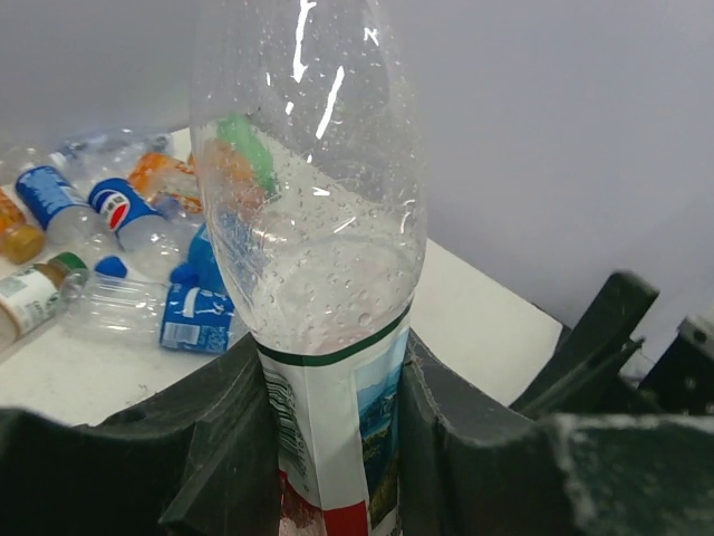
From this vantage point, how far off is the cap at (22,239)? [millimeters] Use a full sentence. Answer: In this image, the depth of the cap at (22,239) is roughly 511 millimeters.
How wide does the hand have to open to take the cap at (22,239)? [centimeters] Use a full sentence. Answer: To fit around the cap at (22,239), the fingers should spread 4.1 centimeters.
